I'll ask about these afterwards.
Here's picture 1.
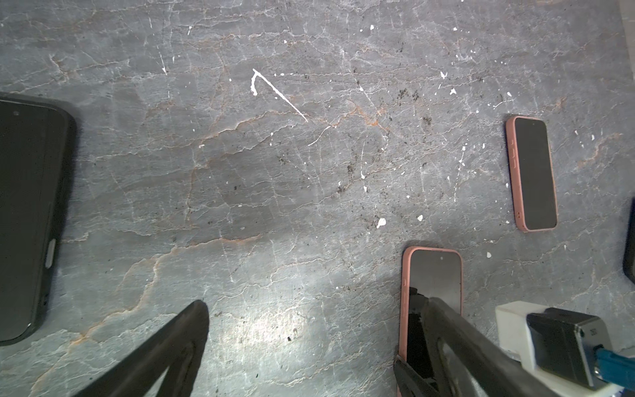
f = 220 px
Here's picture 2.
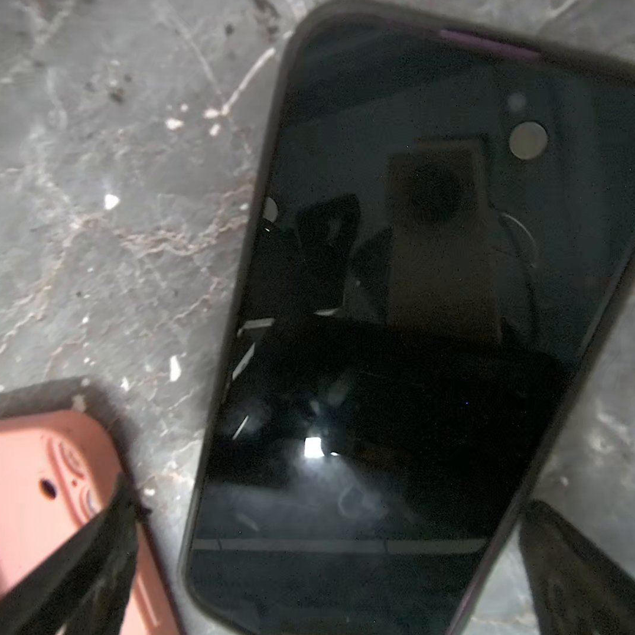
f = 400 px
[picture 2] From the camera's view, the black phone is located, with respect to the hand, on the right.
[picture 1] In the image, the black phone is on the right.
